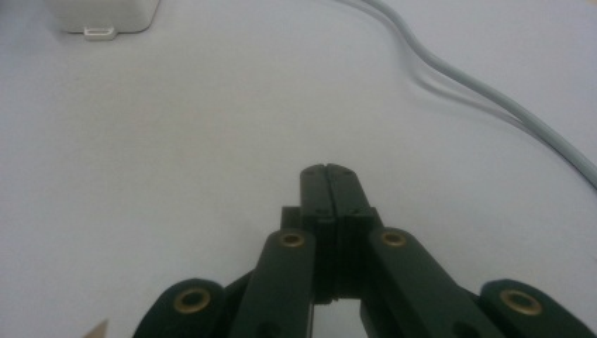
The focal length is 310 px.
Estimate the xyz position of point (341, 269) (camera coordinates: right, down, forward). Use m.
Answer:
(0.011, 0.026, 0.080)

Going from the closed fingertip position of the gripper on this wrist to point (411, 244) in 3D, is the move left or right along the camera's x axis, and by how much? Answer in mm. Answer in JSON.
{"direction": "right", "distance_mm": 18}

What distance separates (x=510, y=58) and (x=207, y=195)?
0.254 metres

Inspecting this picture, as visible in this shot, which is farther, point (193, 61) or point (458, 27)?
point (458, 27)

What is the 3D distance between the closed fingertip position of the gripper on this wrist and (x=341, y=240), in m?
0.034

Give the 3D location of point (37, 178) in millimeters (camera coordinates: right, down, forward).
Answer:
(-145, 5, 169)

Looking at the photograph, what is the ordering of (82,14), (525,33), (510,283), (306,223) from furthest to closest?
(525,33), (82,14), (306,223), (510,283)

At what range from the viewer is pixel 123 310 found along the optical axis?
134 millimetres

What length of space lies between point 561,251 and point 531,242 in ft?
0.047

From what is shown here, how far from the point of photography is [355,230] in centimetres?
8.1

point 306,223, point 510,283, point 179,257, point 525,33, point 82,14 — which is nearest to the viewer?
point 510,283

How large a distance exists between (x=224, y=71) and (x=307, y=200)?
0.167 m

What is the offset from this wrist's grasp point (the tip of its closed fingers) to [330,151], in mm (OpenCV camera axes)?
(11, -17, 74)

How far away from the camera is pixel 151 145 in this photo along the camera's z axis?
0.184 m

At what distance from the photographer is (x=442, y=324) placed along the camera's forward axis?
0.157 feet

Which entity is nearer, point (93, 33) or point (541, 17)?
point (93, 33)

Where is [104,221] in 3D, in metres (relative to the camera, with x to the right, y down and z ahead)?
(-0.099, 0.027, 0.156)

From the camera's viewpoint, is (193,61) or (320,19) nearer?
(193,61)

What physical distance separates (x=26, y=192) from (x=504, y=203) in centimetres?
26.3

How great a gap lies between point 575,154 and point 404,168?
11.1 cm

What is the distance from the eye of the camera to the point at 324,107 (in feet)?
0.676

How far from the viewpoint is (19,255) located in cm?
14.5

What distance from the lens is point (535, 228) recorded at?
163 millimetres

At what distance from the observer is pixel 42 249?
14.7 cm

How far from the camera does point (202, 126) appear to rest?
194mm

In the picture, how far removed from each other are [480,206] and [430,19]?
186mm

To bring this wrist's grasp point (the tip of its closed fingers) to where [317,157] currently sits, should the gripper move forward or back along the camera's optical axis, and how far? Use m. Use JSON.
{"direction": "forward", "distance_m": 0.071}
